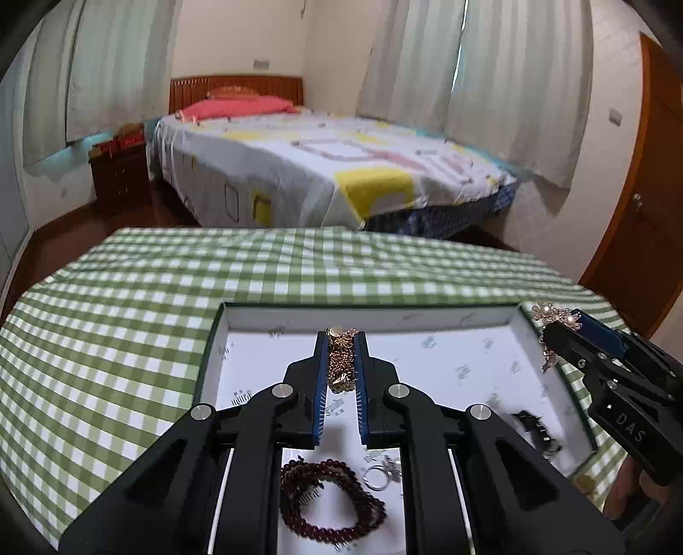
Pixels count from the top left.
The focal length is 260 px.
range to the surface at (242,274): 29.0 cm
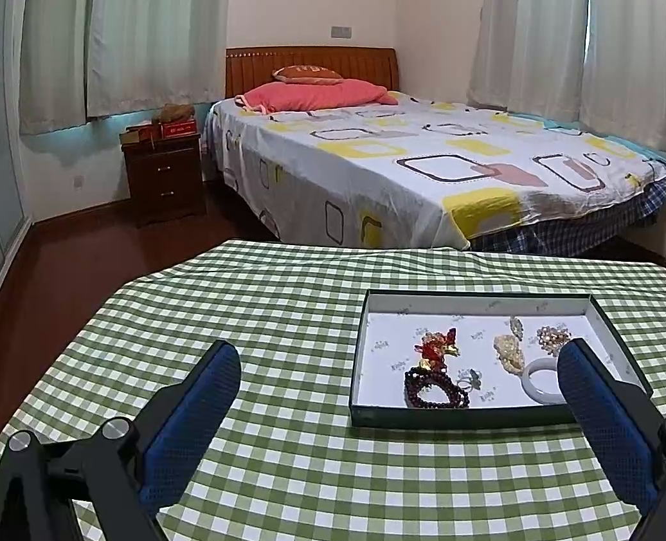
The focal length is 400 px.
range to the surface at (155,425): 8.2 cm
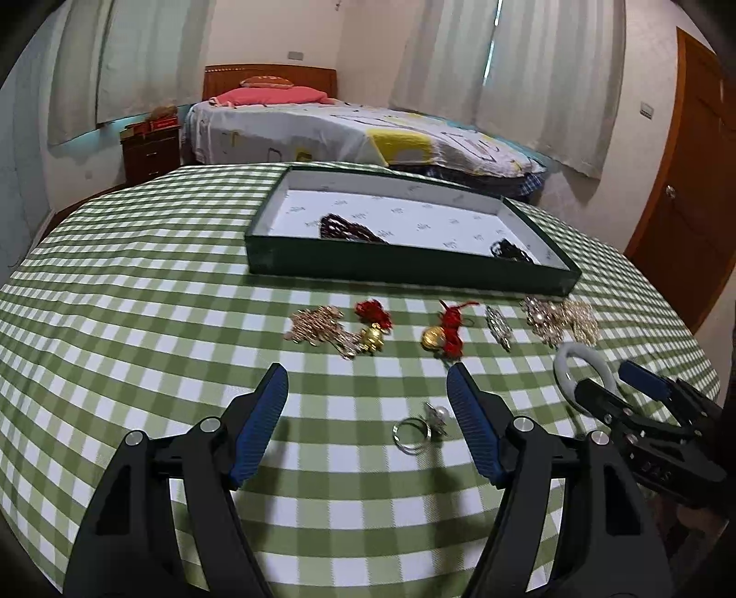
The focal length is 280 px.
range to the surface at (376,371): 16.2 cm
